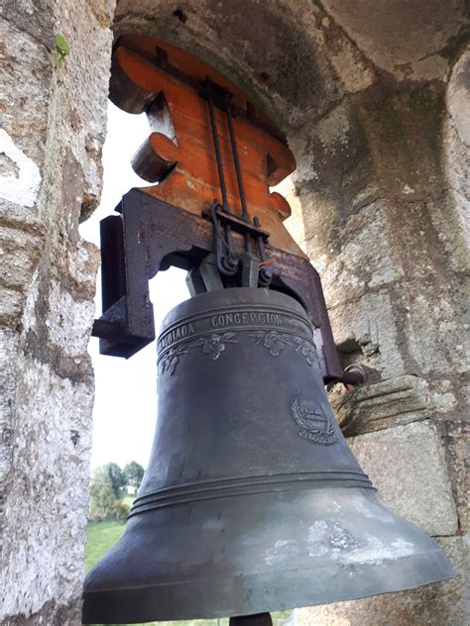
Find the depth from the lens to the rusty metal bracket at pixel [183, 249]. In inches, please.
It's roughly 82.8 in from the lens.
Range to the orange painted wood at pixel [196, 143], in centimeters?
Maybe 241.5 cm.
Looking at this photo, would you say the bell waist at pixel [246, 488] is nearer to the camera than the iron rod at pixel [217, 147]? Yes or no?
yes
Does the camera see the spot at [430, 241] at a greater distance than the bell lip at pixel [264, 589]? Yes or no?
yes
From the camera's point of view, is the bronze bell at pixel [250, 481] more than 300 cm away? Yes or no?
no
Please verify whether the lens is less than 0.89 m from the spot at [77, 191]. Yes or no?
no
